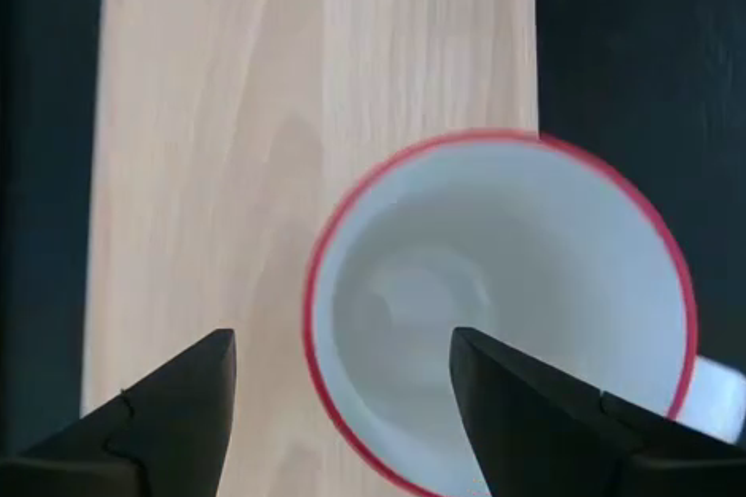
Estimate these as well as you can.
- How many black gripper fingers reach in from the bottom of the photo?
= Two fingers
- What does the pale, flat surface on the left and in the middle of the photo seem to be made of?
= It seems to be made of light-coloured wood with a visible grain.
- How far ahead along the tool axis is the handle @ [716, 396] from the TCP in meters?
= 0.100
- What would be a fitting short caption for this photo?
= Gripper reaching for a mug
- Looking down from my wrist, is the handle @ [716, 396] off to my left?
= no
